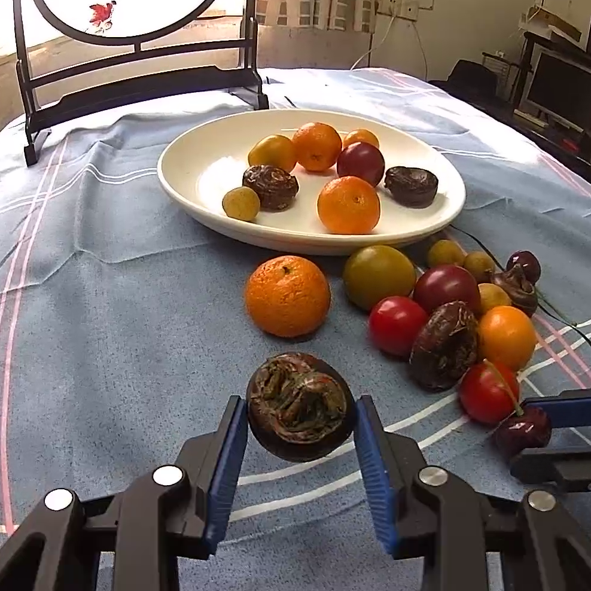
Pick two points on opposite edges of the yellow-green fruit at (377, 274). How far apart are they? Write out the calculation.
True span ~ 4.1 cm
Endpoints: (344, 287), (412, 262)
Span in pixels = sqrt((412 - 344)**2 + (287 - 262)**2) = 72 px
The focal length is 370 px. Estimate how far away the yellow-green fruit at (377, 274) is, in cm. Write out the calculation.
Depth = focal length * true span / span in pixels = 370 * 4.1 / 72 = 21.1 cm
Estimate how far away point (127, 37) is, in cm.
36.3
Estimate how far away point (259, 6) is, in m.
0.81
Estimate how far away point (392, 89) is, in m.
0.64
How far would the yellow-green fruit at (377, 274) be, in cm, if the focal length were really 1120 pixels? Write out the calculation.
Depth = focal length * true span / span in pixels = 1120 * 4.1 / 72 = 63.8 cm
